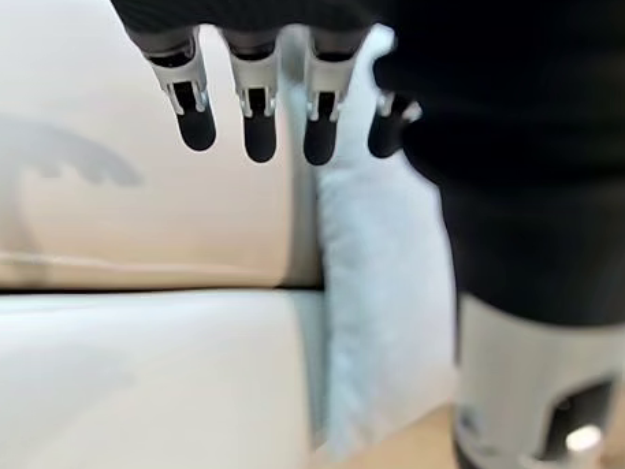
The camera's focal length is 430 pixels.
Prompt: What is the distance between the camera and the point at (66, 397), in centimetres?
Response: About 26 centimetres.

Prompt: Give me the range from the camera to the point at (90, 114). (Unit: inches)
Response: About 11 inches.

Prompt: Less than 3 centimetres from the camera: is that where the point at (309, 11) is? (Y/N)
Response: N.

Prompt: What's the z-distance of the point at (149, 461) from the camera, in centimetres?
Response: About 29 centimetres.

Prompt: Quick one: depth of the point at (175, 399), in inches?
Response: About 12 inches.

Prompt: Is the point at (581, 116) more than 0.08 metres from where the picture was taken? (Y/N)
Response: N.

